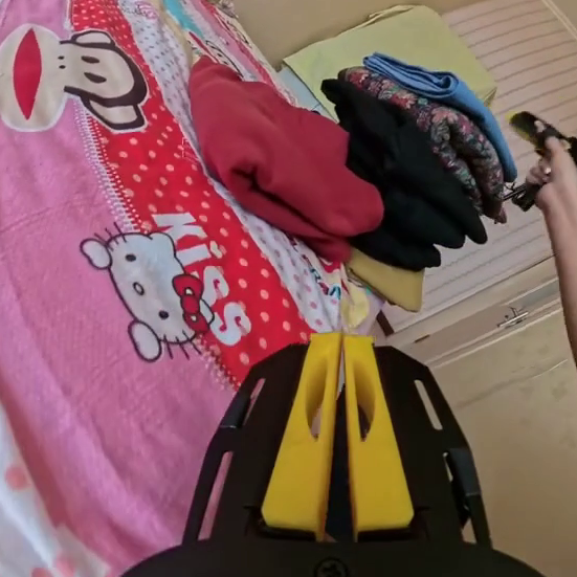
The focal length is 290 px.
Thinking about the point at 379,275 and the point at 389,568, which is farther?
the point at 379,275

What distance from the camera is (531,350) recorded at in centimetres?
142.5

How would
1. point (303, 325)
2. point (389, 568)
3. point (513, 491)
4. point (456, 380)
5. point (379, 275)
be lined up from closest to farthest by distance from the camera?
point (389, 568) → point (303, 325) → point (379, 275) → point (513, 491) → point (456, 380)

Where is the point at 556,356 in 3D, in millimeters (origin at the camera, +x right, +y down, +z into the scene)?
(1526, 326, 1206)

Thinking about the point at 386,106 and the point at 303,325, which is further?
the point at 386,106

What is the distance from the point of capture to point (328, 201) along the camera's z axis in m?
0.390

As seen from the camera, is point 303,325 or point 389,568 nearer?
point 389,568

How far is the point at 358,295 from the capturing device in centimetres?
44.7

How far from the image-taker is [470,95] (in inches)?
14.61

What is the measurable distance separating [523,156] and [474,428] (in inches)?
87.59

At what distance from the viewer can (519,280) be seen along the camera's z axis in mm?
2247

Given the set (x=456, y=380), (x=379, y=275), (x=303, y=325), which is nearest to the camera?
(x=303, y=325)

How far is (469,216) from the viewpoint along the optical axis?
48.0cm

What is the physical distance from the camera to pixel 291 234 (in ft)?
1.250

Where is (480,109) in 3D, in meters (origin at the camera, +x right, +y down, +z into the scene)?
(0.291, -0.313, 0.380)

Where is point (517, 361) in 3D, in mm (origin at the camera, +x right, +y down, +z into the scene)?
(1408, 405, 1424)

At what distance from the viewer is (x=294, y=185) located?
1.158 feet

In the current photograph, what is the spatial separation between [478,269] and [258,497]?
9.908 feet

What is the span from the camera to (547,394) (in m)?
1.028

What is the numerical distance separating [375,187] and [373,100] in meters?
0.176

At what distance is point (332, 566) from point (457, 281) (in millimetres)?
3037

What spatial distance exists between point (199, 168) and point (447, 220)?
419mm

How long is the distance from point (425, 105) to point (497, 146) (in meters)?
0.161
